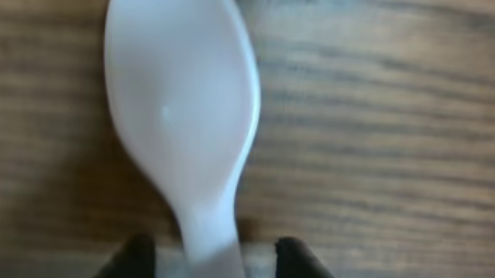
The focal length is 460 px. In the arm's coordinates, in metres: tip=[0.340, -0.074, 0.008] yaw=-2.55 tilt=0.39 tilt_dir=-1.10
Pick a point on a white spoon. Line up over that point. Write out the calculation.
White spoon: at (182, 80)
Spot straight below the gripper: (211, 236)
Gap right in the picture ≈ -0.006 m
Gap up in the picture ≈ 0.036 m
Picture right, in the arm's axes = (cos(yaw), sin(yaw)) = (cos(-2.55), sin(-2.55)) = (-0.830, -0.558)
Picture up, in the arm's axes = (-sin(yaw), cos(yaw)) = (0.558, -0.830)
Move = gap right * picture right + gap up * picture up = -0.006 * (-0.830, -0.558) + 0.036 * (0.558, -0.830) = (0.025, -0.027) m
Target = tip + move = (0.340, -0.074) + (0.025, -0.027) = (0.365, -0.101) m
Length of the move = sqrt(0.025^2 + (-0.027)^2) = 0.037 m
Lined up before moving (within 0.02 m)? 0.037 >= 0.02, so no
